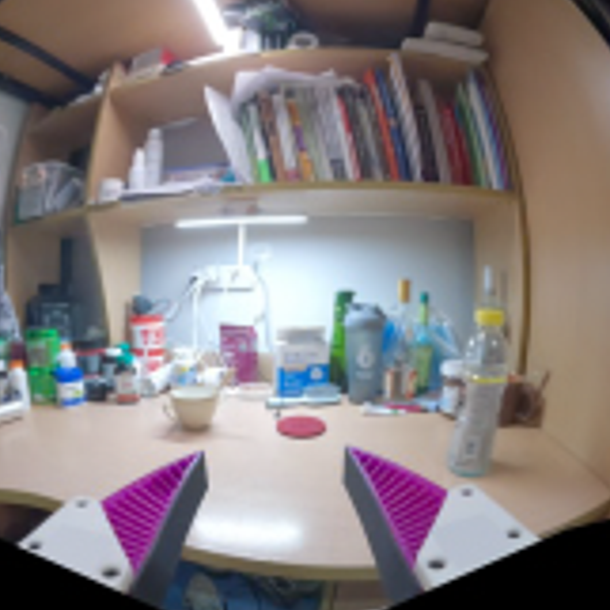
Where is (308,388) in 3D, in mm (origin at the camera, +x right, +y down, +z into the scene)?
(11, 199, 780)

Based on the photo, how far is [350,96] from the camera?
66.4 cm

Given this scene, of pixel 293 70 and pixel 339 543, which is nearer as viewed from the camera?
pixel 339 543

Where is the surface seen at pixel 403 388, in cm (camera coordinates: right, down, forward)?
(22.6, 18.5, 71.2)

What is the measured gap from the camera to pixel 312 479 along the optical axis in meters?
0.41

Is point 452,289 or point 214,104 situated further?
point 452,289

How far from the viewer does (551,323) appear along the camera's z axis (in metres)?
0.52

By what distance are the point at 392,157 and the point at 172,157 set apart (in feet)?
2.45

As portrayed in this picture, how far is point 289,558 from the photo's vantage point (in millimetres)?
252

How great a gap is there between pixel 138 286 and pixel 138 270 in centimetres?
4.8

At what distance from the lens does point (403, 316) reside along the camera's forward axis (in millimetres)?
728

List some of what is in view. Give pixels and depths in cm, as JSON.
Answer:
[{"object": "small white cup", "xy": [195, 403], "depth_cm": 54.4}, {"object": "table", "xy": [248, 479], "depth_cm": 40.5}, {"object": "bookshelf", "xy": [323, 187], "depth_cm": 63.6}, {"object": "red disc", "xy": [301, 426], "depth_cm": 59.1}]

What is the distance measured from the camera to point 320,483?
1.325ft

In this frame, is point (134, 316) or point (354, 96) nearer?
point (354, 96)

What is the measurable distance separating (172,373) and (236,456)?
1.316 ft

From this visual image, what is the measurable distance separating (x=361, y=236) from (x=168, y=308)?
675 millimetres

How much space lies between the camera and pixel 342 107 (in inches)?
26.18

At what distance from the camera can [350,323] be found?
0.73 m
